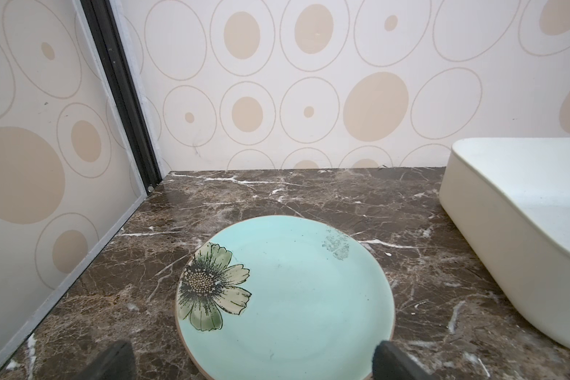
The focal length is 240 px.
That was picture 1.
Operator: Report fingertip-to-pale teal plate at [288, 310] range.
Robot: 5.7 inches
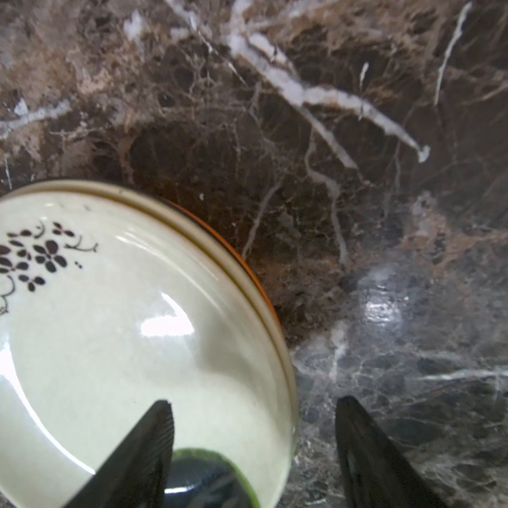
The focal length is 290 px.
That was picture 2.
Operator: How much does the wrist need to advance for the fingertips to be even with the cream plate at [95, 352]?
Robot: 1.1 inches
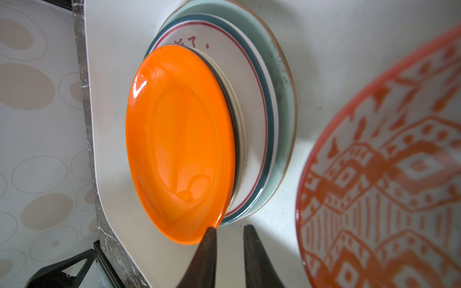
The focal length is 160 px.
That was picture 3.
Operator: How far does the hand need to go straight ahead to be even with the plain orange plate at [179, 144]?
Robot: 3.0 inches
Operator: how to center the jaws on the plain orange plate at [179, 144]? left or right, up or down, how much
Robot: 1.8 inches to the left and 0.6 inches up
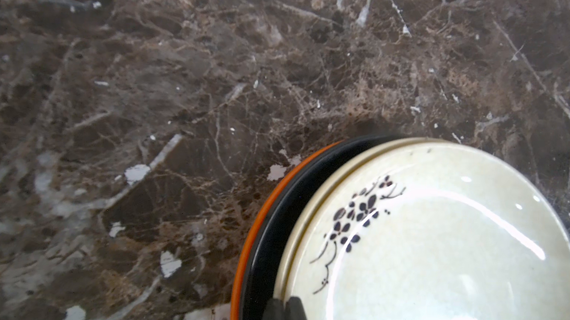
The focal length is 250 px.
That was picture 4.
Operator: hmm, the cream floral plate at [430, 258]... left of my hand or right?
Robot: Right
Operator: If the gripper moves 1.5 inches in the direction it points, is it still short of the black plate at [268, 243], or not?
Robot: No
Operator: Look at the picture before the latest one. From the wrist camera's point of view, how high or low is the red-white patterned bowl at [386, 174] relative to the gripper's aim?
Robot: 1.7 inches up
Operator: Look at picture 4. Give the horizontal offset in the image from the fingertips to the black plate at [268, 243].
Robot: 0.2 inches to the left
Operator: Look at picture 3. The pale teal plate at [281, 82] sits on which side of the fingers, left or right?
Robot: Right
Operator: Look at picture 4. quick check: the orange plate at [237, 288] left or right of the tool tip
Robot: Left
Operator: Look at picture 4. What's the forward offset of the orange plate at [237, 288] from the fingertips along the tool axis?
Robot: 0.3 inches
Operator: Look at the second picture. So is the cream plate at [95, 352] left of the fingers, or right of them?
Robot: Left
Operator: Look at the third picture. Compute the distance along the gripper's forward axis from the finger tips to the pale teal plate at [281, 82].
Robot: 2.1 inches
